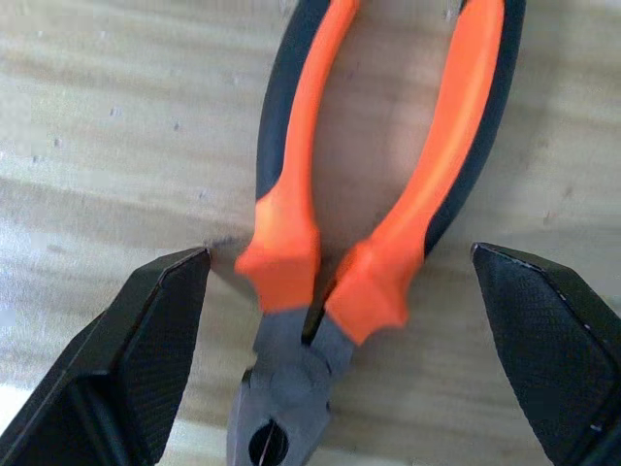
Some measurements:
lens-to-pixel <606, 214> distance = 0.105 meters
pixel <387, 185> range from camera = 0.101 meters
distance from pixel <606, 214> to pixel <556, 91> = 0.038 meters
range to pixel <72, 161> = 0.101 meters
